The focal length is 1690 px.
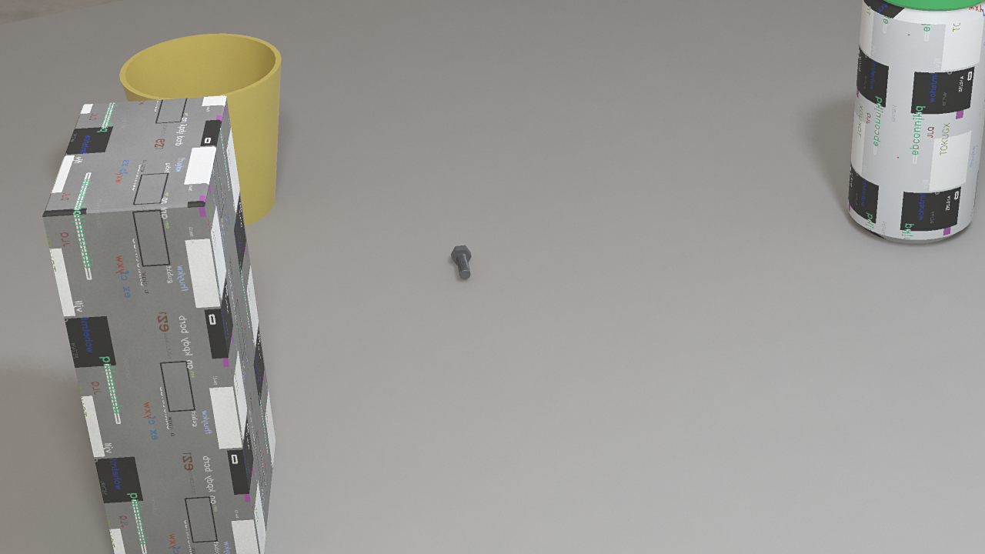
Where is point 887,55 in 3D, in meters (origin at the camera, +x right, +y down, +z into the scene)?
(0.200, -0.112, 0.856)

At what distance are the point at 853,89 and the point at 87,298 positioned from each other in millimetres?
595

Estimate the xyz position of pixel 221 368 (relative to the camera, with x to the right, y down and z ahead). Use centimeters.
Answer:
(-10.4, 3.5, 65.1)

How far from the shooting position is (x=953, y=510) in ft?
2.366

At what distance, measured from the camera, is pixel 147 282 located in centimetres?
63.0

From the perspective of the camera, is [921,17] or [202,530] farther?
[921,17]

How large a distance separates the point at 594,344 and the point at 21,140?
43.1cm

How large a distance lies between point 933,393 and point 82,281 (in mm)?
398

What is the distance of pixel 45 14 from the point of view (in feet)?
11.628

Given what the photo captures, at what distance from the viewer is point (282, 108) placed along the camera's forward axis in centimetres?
108.8

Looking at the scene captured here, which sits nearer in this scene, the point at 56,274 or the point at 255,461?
the point at 56,274

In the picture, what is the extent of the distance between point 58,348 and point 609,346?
0.280 metres

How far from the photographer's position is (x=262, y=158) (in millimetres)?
943

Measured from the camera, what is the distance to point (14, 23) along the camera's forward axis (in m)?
1.230

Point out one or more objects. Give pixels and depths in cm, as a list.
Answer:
- bolt [462,260]: 90.2 cm

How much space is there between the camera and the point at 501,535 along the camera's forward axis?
0.721 m

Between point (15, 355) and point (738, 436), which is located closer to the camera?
point (738, 436)

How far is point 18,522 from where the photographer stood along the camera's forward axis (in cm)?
74.4
